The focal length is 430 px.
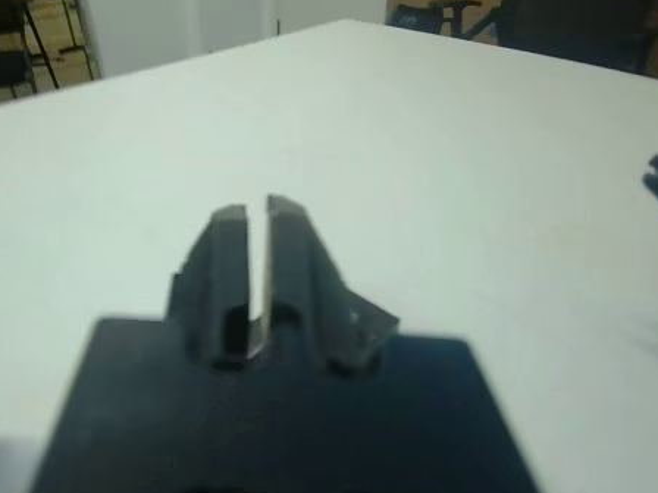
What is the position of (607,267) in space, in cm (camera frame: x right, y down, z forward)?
(18.2, 1.4, 31.9)

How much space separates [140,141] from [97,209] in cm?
13.3

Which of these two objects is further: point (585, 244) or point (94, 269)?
point (585, 244)

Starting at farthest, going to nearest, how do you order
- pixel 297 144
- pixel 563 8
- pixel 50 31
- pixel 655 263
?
pixel 50 31, pixel 563 8, pixel 297 144, pixel 655 263

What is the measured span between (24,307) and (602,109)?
618mm

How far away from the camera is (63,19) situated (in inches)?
100.18

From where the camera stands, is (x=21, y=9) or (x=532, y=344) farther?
(x=21, y=9)

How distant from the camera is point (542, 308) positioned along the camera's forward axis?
28.4 centimetres

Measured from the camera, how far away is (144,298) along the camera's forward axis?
0.27 metres

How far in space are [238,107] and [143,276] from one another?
0.32m

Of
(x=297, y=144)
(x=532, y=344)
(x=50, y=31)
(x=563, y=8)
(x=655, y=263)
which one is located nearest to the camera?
(x=532, y=344)

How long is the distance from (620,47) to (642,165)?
113.0 cm

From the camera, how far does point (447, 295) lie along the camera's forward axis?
0.947ft

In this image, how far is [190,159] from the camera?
1.388 feet

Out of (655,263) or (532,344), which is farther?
(655,263)

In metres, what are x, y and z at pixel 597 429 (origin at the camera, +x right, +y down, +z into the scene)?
(0.123, 0.085, 0.222)

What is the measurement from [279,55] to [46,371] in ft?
2.13

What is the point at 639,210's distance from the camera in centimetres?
37.6

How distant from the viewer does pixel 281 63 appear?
2.252 ft

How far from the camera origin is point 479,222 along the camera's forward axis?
0.35 m

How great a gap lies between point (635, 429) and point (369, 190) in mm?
238

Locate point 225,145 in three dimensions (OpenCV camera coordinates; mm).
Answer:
(-109, -107, 448)

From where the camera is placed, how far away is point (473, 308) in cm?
28.1
